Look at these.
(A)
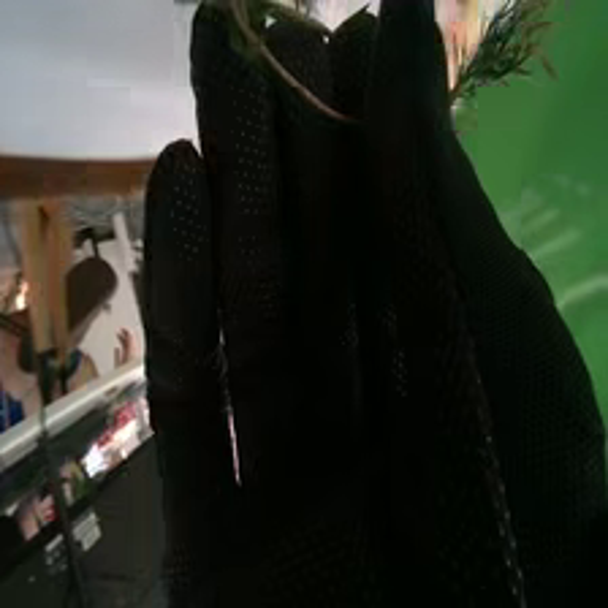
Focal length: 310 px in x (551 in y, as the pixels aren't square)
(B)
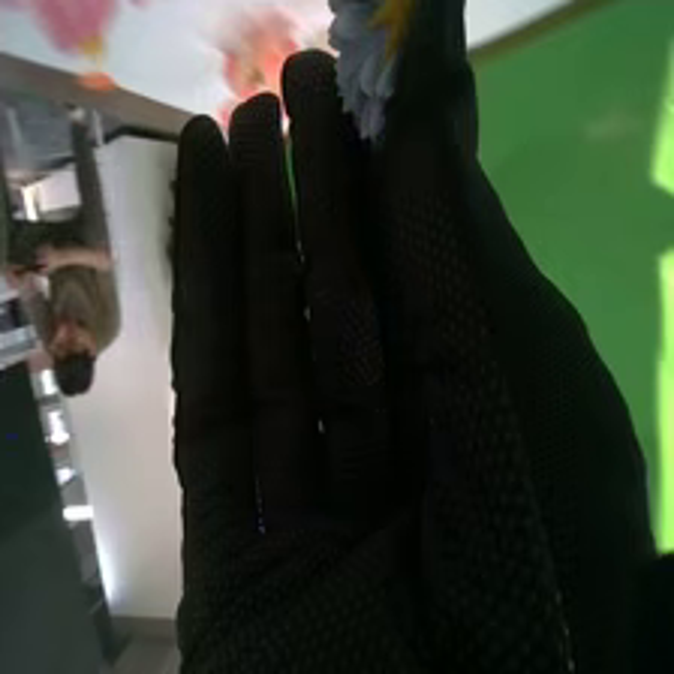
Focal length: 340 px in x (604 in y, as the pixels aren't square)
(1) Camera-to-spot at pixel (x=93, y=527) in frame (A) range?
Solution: ~563mm
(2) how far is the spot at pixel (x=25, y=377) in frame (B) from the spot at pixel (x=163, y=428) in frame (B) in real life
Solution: ~2391mm
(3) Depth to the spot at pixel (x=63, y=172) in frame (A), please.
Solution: ~143mm
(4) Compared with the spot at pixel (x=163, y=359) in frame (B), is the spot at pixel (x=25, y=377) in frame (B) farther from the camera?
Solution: No
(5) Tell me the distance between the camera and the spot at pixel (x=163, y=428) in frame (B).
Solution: ~2833mm
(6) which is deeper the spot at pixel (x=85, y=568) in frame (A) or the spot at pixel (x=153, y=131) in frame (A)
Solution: The spot at pixel (x=85, y=568) in frame (A)
